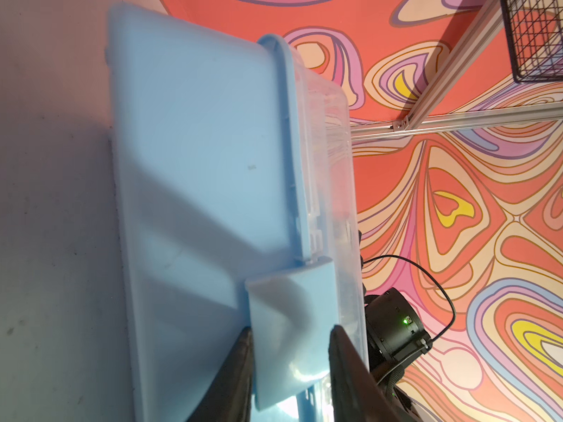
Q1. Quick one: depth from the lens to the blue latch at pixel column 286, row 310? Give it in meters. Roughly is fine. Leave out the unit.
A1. 0.10

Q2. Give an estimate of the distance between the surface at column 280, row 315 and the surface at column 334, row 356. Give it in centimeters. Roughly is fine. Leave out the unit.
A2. 3

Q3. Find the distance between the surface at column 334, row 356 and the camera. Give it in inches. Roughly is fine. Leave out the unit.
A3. 3

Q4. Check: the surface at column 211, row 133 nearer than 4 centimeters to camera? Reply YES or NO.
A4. NO

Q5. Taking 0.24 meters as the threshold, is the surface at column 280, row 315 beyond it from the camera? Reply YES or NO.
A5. NO

